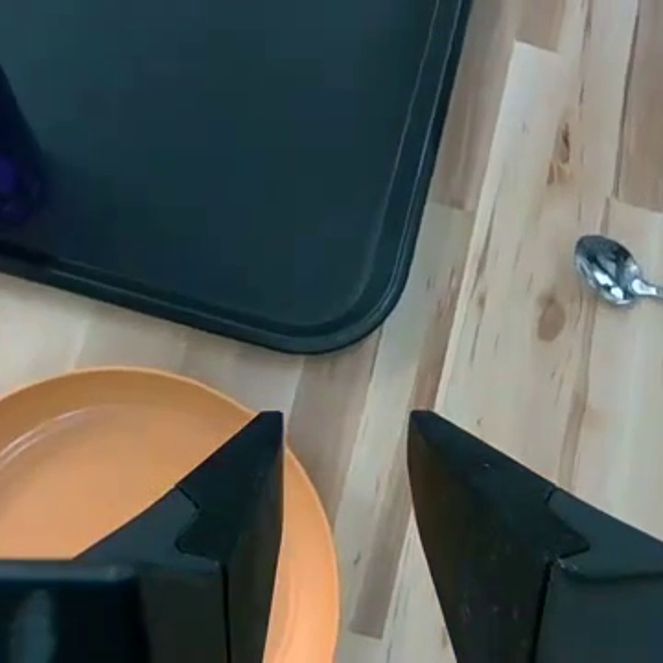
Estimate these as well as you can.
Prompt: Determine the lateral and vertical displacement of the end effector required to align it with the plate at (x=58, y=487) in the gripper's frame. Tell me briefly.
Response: 6.0 inches left and 5.7 inches down.

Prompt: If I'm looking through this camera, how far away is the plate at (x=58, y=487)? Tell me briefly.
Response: It's roughly 13.7 inches from the lens.

